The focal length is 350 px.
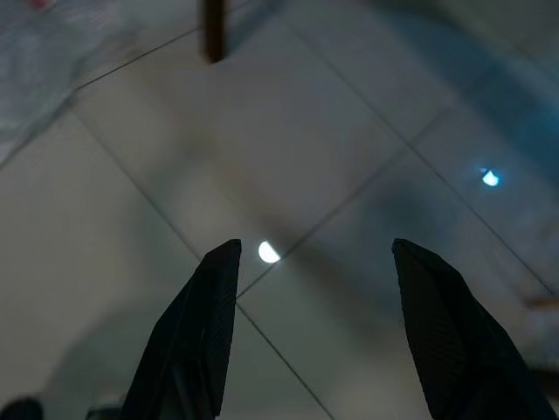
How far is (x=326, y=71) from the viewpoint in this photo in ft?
2.96

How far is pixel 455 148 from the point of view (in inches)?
35.46

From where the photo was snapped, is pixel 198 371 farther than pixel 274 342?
No

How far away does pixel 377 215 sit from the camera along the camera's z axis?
2.706 ft

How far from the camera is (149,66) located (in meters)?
0.83

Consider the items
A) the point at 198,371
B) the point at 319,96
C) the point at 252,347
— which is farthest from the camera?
the point at 319,96

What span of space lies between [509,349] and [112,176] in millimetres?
775

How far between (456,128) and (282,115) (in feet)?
1.50

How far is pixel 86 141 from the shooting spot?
740mm

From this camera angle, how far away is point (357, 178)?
84.3cm

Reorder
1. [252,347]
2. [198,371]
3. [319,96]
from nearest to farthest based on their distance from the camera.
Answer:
[198,371] < [252,347] < [319,96]

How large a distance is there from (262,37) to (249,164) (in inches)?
13.64

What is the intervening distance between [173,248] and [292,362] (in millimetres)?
323

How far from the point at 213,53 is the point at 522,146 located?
82.8cm

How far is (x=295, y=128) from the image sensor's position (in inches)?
33.49

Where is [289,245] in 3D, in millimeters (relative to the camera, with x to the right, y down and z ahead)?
(21, 89, 771)

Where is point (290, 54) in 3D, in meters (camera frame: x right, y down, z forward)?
(0.027, -0.379, 0.899)

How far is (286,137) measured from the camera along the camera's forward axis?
843 millimetres

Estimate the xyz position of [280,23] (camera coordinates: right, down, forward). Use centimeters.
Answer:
(0.2, -47.1, 92.1)

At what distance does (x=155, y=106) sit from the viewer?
0.81 meters

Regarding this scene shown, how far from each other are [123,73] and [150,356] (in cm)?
88.1

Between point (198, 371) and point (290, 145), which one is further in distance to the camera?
point (290, 145)
